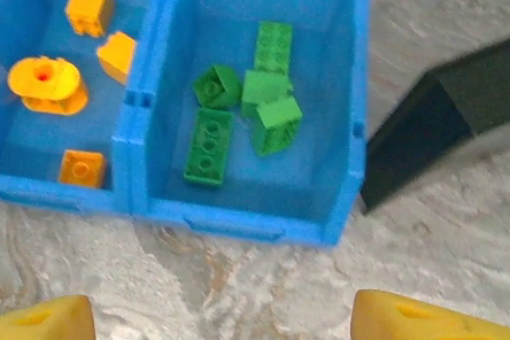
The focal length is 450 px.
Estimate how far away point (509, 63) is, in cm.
23.8
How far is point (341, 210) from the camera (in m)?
0.30
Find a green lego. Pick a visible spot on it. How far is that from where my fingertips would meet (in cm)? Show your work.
Where the fingertips would meet: at (223, 315), depth ≈ 9.3 cm
Green lego: at (213, 128), depth ≈ 39.6 cm
Forward = object depth - fingertip depth = 39.6 - 9.3 = 30.3 cm
Right of the fingertips ≈ -0.6 cm
Down from the fingertips ≈ -5.1 cm
Distance = √(forward² + right² + down²) = √(30.3² + (-0.6)² + (-5.1)²) = 30.7 cm
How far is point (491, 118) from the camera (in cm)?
22.9
